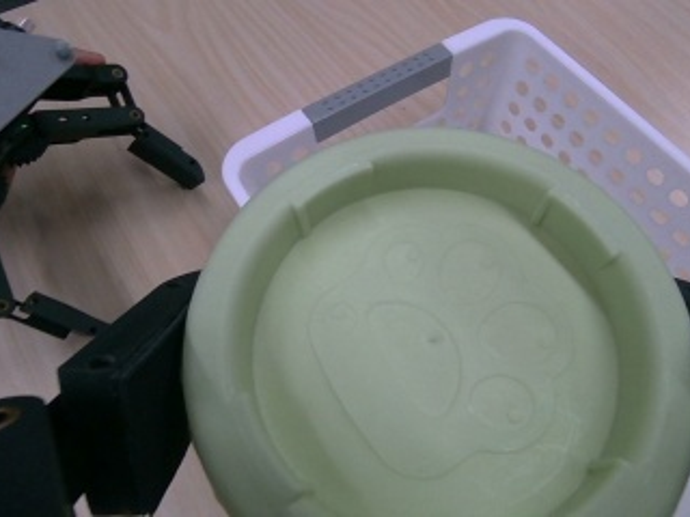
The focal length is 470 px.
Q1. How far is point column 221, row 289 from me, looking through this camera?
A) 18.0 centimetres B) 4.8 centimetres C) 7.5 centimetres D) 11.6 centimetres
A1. C

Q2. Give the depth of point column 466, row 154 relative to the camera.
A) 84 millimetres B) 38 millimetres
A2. A

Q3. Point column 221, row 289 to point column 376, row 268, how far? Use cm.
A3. 2.6 centimetres

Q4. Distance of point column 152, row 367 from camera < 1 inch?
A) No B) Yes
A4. A

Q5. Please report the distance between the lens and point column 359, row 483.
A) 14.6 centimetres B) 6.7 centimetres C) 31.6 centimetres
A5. B

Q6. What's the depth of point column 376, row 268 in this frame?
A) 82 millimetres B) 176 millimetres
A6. A

